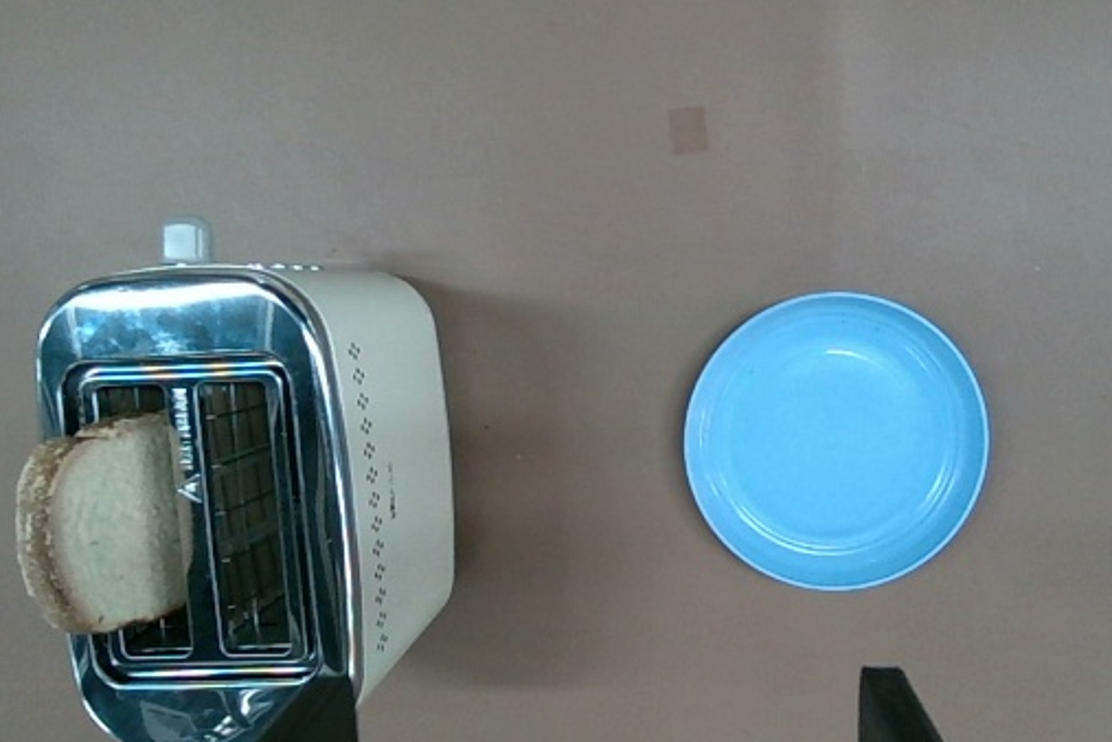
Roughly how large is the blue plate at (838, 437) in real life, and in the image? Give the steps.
True size ≈ 19.8 cm
Endpoints: (685, 441), (988, 441)
Size in the image = 988 - 685 = 303 px
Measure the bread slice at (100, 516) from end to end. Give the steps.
True size ≈ 9.7 cm
Endpoints: (83, 429), (122, 627)
Size in the image = √((122 - 83)² + (627 - 429)²) = 202 px
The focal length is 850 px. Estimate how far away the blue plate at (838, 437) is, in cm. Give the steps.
Distance from the camera = focal length · true size / size in the image = 850 · 19.8 / 303 = 55.5 cm
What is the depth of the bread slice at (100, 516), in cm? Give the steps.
Distance from the camera = focal length · true size / size in the image = 850 · 9.7 / 202 = 40.8 cm
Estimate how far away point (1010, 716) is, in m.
0.592
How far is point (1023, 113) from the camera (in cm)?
55.1
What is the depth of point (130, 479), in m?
0.408
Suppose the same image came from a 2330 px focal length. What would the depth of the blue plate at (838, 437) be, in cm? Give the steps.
Distance from the camera = focal length · true size / size in the image = 2330 · 19.8 / 303 = 152.3 cm
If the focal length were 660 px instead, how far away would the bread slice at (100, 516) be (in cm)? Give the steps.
Distance from the camera = focal length · true size / size in the image = 660 · 9.7 / 202 = 31.7 cm
